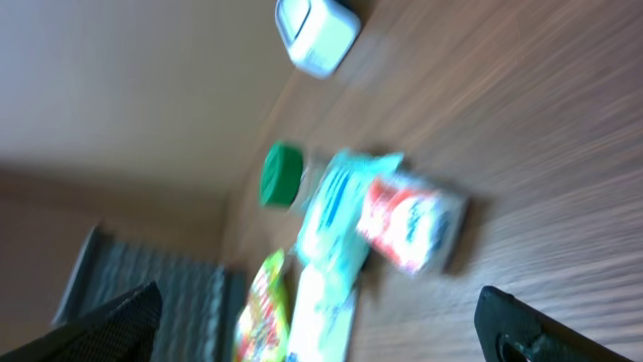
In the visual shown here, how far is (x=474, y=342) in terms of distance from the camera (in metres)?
0.179

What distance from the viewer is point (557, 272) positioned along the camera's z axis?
15.1 centimetres

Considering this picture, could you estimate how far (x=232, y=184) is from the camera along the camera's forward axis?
1053 mm

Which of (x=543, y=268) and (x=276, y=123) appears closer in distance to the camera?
(x=543, y=268)

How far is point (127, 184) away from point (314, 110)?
2.631 ft

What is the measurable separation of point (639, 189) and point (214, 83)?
701 millimetres

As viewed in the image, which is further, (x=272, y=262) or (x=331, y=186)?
(x=272, y=262)

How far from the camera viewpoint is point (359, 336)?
27.3 centimetres

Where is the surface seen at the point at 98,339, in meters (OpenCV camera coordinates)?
(-0.047, 0.034, 0.069)

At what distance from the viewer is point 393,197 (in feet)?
0.731

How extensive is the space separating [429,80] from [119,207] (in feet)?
3.314

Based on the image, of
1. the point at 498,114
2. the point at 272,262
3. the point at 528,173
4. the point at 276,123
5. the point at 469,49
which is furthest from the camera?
the point at 276,123

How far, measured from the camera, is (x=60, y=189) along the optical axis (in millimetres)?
929

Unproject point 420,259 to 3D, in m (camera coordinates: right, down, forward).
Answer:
(0.059, 0.047, 0.198)

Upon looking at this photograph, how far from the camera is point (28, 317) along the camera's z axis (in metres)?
0.778

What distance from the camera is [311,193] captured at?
307mm

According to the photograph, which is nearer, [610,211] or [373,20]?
[610,211]

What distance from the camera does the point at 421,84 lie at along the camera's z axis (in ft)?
0.910

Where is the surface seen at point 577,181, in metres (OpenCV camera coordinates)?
(0.119, 0.000, 0.152)

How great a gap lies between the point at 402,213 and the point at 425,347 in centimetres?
8.6

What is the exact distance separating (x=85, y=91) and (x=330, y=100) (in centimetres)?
58.5

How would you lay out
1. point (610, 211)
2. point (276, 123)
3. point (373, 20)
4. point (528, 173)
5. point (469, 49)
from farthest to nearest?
point (276, 123) → point (373, 20) → point (469, 49) → point (528, 173) → point (610, 211)

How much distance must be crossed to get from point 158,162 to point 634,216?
0.999 m
